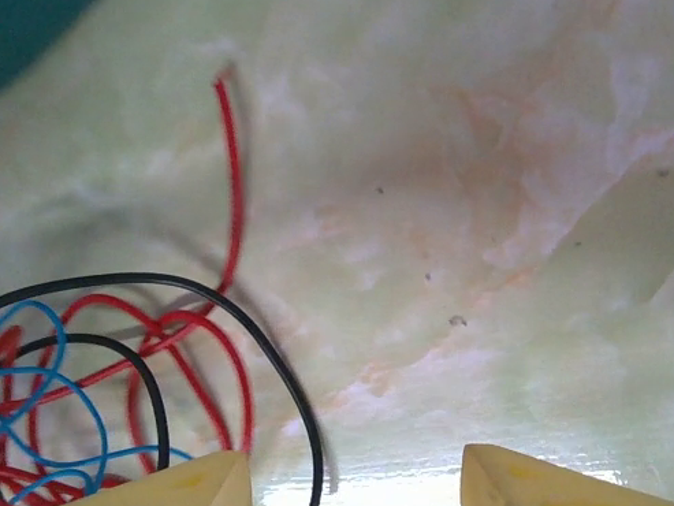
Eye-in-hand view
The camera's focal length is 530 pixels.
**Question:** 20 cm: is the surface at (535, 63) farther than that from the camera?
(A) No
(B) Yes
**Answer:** (A)

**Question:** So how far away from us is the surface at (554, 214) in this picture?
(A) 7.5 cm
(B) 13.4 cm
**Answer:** (B)

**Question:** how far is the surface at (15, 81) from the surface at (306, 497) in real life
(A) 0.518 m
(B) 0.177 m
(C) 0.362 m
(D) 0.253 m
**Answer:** (B)

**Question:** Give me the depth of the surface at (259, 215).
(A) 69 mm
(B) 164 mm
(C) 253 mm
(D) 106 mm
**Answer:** (B)

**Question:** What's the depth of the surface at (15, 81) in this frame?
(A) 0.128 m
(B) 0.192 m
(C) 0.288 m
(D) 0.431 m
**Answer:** (B)

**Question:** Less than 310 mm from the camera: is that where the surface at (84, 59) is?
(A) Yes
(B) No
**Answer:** (A)

